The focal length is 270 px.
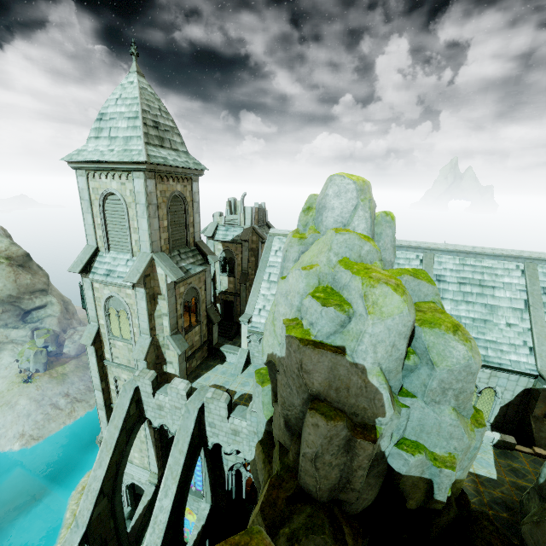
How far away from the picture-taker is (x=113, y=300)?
16.8 meters

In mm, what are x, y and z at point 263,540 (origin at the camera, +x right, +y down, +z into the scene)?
(-227, 6192, 6320)

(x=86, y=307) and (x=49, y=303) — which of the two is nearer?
(x=86, y=307)

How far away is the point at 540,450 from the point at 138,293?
23.4 meters

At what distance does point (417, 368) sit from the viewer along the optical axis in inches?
348

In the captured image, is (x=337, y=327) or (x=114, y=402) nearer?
(x=337, y=327)

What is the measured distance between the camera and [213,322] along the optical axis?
20562 millimetres

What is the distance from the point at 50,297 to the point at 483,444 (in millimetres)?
75425

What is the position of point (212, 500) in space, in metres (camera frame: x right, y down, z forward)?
(-3.90, 14.76, 17.72)

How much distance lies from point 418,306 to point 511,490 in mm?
11099

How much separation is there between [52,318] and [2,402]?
16995mm

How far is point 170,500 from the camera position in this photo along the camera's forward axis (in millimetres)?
13219

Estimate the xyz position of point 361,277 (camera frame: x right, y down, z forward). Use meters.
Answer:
(2.59, 0.14, 8.02)

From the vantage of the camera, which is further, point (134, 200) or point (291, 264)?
point (134, 200)

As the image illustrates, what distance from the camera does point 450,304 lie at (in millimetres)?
18047

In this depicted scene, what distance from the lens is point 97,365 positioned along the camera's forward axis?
59.0 feet

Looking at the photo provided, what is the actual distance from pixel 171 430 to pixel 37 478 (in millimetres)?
46219

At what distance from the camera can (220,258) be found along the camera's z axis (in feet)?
99.8

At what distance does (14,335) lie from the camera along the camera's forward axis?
5384cm

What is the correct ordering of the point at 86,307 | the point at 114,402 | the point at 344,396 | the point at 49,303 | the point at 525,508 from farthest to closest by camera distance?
the point at 49,303 → the point at 114,402 → the point at 86,307 → the point at 525,508 → the point at 344,396

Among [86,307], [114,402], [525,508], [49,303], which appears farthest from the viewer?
[49,303]

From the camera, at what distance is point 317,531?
766 centimetres

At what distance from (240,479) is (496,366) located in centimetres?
2163
